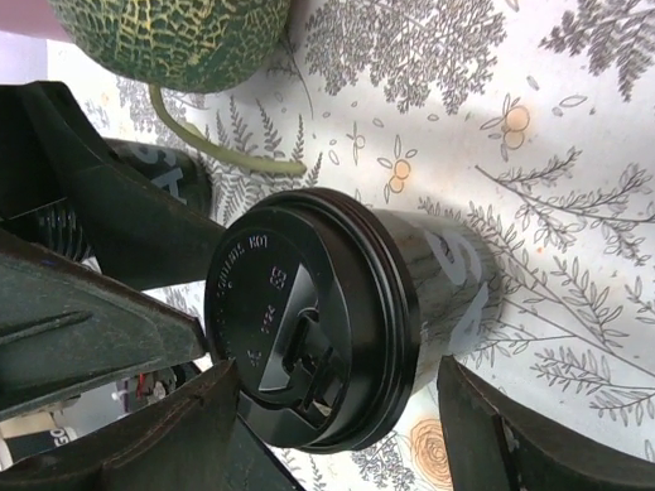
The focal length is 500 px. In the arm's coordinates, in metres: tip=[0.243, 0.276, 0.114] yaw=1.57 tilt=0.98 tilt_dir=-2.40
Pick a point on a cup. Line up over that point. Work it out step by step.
Cup: pixel (317, 333)
Spot straight below the gripper: (337, 370)
Error right in the picture ≈ -0.004 m
Error up in the picture ≈ 0.011 m
Picture right, in the arm's axes = (cos(yaw), sin(yaw)) = (cos(1.57), sin(1.57)) = (0.001, 1.000)
Picture up, in the arm's axes = (-sin(yaw), cos(yaw)) = (-1.000, 0.001)
Move = error right × picture right + error up × picture up = -0.004 × (0.001, 1.000) + 0.011 × (-1.000, 0.001) = (-0.011, -0.004) m
New position = tip + move = (0.243, 0.276) + (-0.011, -0.004) = (0.232, 0.272) m
Distance to move = √((-0.011)² + (-0.004)²) = 0.012 m
Lined up to begin with (within 0.02 m)? 0.012 < 0.02, so yes
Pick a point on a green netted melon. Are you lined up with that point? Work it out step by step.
Green netted melon: pixel (165, 37)
Spot straight below the gripper: (337, 370)
Error right in the picture ≈ -0.115 m
Error up in the picture ≈ 0.119 m
Picture right, in the arm's axes = (cos(yaw), sin(yaw)) = (cos(1.57), sin(1.57)) = (0.001, 1.000)
Picture up, in the arm's axes = (-sin(yaw), cos(yaw)) = (-1.000, 0.001)
Move = error right × picture right + error up × picture up = -0.115 × (0.001, 1.000) + 0.119 × (-1.000, 0.001) = (-0.119, -0.115) m
New position = tip + move = (0.243, 0.276) + (-0.119, -0.115) = (0.124, 0.161) m
Distance to move = √((-0.119)² + (-0.115)²) = 0.165 m
Lined up (within 0.02 m)? 0.165 ≥ 0.02, so no
